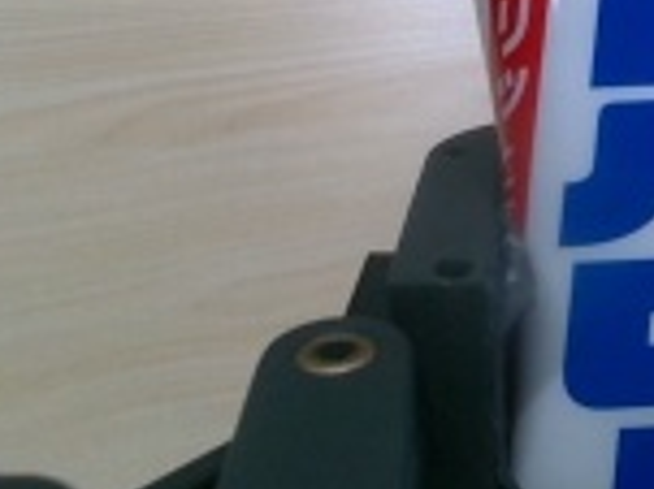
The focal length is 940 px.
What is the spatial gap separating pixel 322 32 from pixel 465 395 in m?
0.254

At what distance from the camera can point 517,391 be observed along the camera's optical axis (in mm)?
83

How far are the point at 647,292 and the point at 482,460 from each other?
0.020 m

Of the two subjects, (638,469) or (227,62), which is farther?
(227,62)

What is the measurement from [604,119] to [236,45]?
247 millimetres

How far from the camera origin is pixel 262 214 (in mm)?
274

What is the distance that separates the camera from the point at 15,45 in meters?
0.311

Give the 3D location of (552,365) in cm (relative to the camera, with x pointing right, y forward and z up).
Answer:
(2.0, 8.2, -1.1)

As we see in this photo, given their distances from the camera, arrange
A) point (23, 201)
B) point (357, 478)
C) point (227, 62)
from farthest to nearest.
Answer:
point (227, 62)
point (23, 201)
point (357, 478)

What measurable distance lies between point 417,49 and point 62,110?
11.0 cm

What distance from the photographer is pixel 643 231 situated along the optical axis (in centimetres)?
7.8

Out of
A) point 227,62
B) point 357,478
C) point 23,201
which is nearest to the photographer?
point 357,478

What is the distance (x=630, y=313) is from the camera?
79 millimetres

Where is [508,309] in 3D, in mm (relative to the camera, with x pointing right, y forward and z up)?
(15, 80, -6)

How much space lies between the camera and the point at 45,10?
1.049 ft

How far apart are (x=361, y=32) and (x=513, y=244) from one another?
0.246 meters

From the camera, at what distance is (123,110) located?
0.296m

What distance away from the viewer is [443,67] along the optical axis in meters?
0.310

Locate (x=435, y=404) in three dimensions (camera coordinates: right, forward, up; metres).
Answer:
(0.009, 0.078, -0.013)

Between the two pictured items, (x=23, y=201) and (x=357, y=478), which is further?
(x=23, y=201)

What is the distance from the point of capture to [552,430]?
82mm

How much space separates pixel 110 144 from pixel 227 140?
0.105ft

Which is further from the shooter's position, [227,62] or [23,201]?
[227,62]
